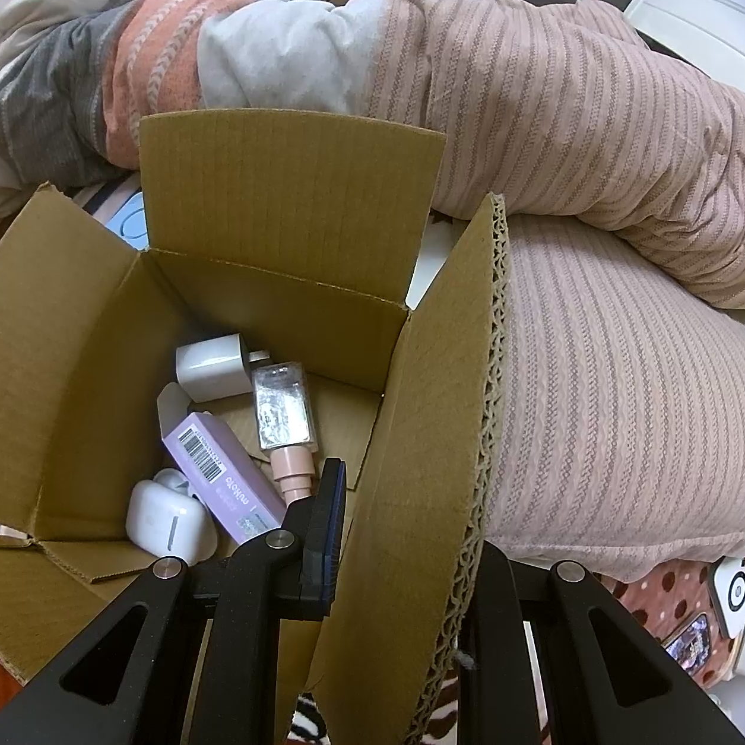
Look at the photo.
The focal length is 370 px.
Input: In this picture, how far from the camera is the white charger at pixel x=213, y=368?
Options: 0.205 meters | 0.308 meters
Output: 0.205 meters
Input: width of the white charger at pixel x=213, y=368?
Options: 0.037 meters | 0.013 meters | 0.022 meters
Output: 0.037 meters
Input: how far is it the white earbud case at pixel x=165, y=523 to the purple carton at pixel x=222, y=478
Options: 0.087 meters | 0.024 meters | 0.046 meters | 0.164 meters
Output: 0.046 meters
